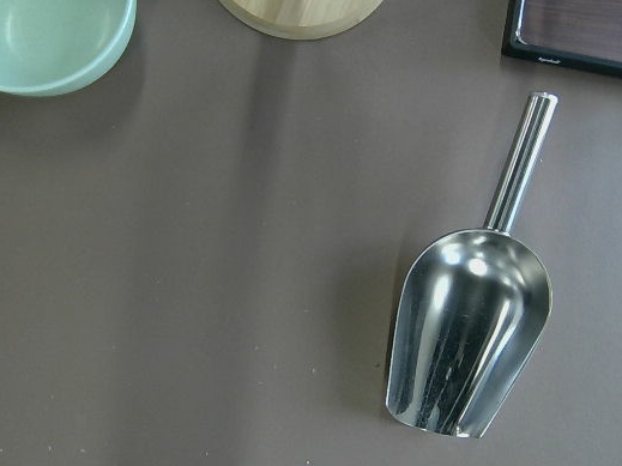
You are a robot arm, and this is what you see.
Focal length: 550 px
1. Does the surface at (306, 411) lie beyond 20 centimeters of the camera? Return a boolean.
true
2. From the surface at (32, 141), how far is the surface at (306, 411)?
27.2 centimeters
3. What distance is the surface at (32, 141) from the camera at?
40.3 centimeters
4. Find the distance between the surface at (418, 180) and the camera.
40.1 centimeters
